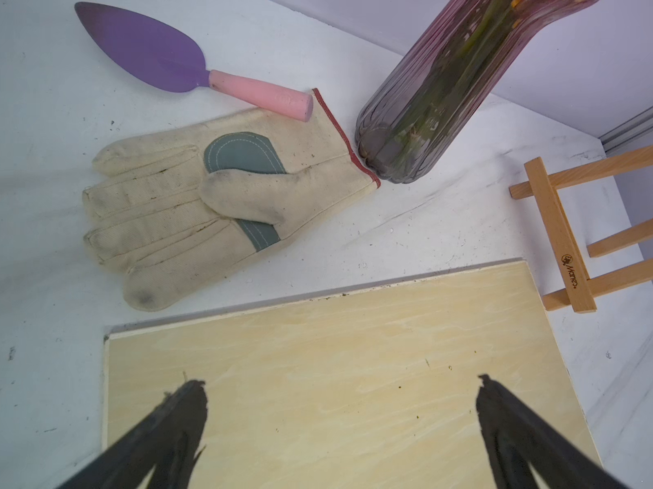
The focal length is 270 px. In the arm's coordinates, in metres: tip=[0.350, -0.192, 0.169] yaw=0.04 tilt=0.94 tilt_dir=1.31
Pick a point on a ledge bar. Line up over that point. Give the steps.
Ledge bar: pixel (561, 237)
Where the gripper would land: (277, 381)
Gap right in the picture ≈ 0.326 m
Gap up in the picture ≈ 0.148 m
Picture right, in the arm's axes = (cos(yaw), sin(yaw)) = (cos(0.04), sin(0.04)) = (0.999, 0.040)
Picture up, in the arm's axes = (-sin(yaw), cos(yaw)) = (-0.040, 0.999)
Move = gap right × picture right + gap up × picture up = 0.326 × (0.999, 0.040) + 0.148 × (-0.040, 0.999) = (0.320, 0.161) m
Goal = tip + move = (0.350, -0.192) + (0.320, 0.161) = (0.670, -0.031) m
Length of the move = √(0.320² + 0.161²) = 0.358 m
Lined up before moving (within 0.02 m)? 0.358 ≥ 0.02, so no
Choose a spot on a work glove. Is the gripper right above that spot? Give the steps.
Work glove: pixel (216, 199)
Where the gripper would land: (277, 381)
Gap right in the picture ≈ -0.068 m
Gap up in the picture ≈ 0.131 m
Picture right, in the arm's axes = (cos(yaw), sin(yaw)) = (cos(0.04), sin(0.04)) = (0.999, 0.040)
Picture up, in the arm's axes = (-sin(yaw), cos(yaw)) = (-0.040, 0.999)
Move = gap right × picture right + gap up × picture up = -0.068 × (0.999, 0.040) + 0.131 × (-0.040, 0.999) = (-0.073, 0.128) m
Goal = tip + move = (0.350, -0.192) + (-0.073, 0.128) = (0.277, -0.064) m
Length of the move = √((-0.073)² + 0.128²) = 0.147 m
Lined up (within 0.02 m)? 0.147 ≥ 0.02, so no
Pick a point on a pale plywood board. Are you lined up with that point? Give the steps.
Pale plywood board: pixel (342, 339)
Where the gripper would land: (277, 381)
Gap right in the picture ≈ 0.054 m
Gap up in the picture ≈ 0.032 m
Picture right, in the arm's axes = (cos(yaw), sin(yaw)) = (cos(0.04), sin(0.04)) = (0.999, 0.040)
Picture up, in the arm's axes = (-sin(yaw), cos(yaw)) = (-0.040, 0.999)
Move = gap right × picture right + gap up × picture up = 0.054 × (0.999, 0.040) + 0.032 × (-0.040, 0.999) = (0.053, 0.034) m
Goal = tip + move = (0.350, -0.192) + (0.053, 0.034) = (0.403, -0.158) m
Length of the move = √(0.053² + 0.034²) = 0.063 m
Lined up (within 0.02 m)? 0.063 ≥ 0.02, so no
